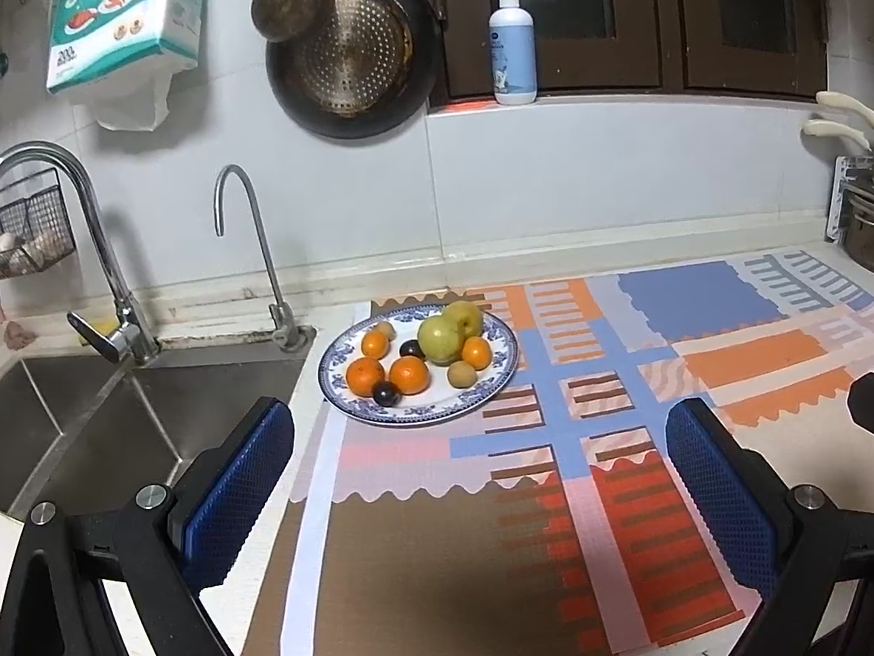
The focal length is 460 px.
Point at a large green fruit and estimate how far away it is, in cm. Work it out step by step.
Location: (441, 342)
Opposite edges: (432, 316), (448, 363)
Size in the image = √((448 − 432)² + (363 − 316)²) = 50 px
Physical size ≈ 5.1 cm
Depth = focal length × physical size ÷ size in the image = 460 × 5.1 ÷ 50 = 46.9 cm
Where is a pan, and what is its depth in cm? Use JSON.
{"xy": [351, 78], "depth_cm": 50.2}
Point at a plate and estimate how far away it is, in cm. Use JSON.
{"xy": [441, 402], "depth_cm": 42.4}
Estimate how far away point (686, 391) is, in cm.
40.4
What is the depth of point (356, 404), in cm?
42.3
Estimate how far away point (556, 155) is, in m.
0.61
